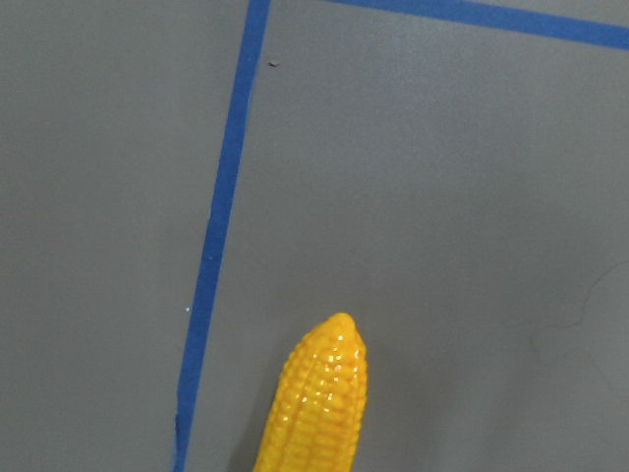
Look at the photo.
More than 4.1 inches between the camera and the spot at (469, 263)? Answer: Yes
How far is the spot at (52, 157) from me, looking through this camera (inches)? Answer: 8.7
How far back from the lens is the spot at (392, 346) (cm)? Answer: 21.5
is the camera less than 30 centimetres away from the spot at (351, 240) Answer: Yes
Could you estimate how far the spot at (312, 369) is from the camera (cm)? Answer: 18.7
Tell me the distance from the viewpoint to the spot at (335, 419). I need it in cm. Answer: 18.2
